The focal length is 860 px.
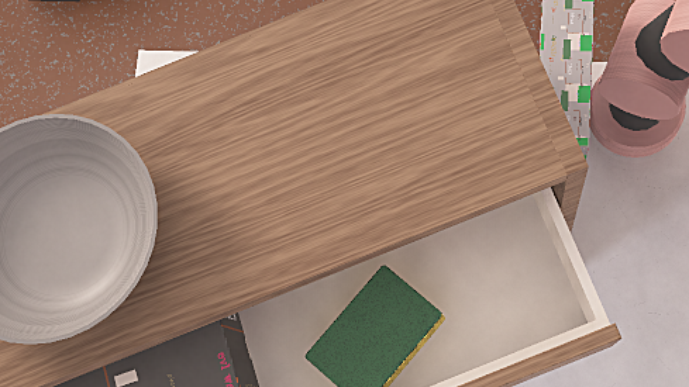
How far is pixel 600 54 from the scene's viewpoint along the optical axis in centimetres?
204.8

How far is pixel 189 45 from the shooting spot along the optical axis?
2.27 meters

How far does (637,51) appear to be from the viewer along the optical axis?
0.91 m

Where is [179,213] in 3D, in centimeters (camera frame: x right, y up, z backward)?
(-12.1, -1.5, -66.1)

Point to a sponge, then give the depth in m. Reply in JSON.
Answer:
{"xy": [375, 337], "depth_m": 0.666}

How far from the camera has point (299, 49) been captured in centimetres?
67.6

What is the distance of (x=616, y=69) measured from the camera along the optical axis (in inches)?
36.09

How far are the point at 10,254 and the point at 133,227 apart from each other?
0.318ft

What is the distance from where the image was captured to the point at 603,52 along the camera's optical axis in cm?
204.8

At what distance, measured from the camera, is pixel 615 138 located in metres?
1.07

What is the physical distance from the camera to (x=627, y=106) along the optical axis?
0.97 meters

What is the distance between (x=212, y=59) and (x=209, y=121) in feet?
0.17

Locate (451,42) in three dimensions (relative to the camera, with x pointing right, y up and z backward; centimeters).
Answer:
(8.2, 11.4, -65.3)

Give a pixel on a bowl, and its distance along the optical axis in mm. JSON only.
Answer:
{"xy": [44, 228], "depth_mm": 675}
